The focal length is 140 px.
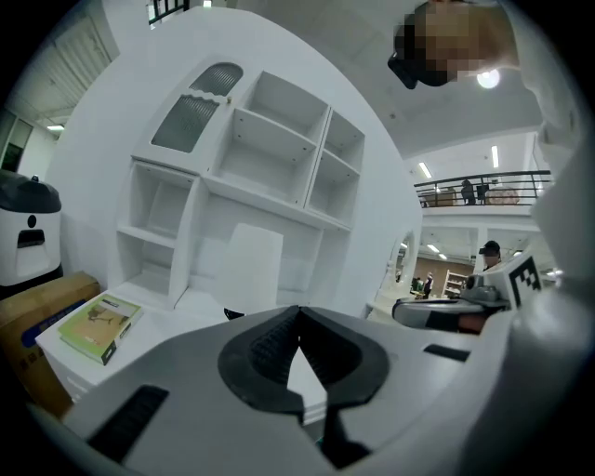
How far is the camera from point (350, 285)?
106.9cm

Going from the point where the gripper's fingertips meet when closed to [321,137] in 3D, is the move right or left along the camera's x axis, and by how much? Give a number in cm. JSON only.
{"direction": "right", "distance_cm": 10.5}

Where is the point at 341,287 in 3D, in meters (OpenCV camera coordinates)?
(0.336, 0.386, 1.016)

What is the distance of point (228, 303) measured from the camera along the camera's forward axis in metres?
0.25

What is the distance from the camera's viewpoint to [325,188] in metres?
0.90

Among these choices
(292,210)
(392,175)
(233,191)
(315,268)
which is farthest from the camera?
(392,175)

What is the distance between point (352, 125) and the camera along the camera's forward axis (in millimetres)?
685

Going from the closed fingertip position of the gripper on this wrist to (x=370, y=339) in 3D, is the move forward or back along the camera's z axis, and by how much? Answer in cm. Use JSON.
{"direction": "back", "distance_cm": 5.9}

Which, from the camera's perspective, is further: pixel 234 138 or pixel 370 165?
pixel 370 165

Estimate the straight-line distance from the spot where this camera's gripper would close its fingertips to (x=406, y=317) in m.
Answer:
0.12

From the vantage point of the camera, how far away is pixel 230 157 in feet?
2.10

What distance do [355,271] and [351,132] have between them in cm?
100.6

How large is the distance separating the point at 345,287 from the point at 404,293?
1.10 meters

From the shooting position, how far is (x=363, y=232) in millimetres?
1073

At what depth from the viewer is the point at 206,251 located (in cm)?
63.8

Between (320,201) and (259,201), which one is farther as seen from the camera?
(320,201)

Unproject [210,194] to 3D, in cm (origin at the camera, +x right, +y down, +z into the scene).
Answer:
(-43.6, -21.5, 62.2)

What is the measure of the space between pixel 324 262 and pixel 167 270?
861 millimetres

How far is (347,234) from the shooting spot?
2.329 ft

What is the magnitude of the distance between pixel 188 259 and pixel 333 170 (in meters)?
0.87

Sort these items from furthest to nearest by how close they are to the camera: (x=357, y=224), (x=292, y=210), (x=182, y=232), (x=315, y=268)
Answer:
1. (x=357, y=224)
2. (x=315, y=268)
3. (x=292, y=210)
4. (x=182, y=232)

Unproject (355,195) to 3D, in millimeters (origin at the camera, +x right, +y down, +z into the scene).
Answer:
(309, -224, 703)

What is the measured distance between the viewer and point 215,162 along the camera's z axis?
0.50 m

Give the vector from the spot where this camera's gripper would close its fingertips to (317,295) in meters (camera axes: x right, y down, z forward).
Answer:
(0.110, 0.291, 0.688)

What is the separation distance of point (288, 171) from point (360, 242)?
75.3 centimetres

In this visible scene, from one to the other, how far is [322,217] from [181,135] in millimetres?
650

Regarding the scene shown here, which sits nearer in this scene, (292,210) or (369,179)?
(292,210)
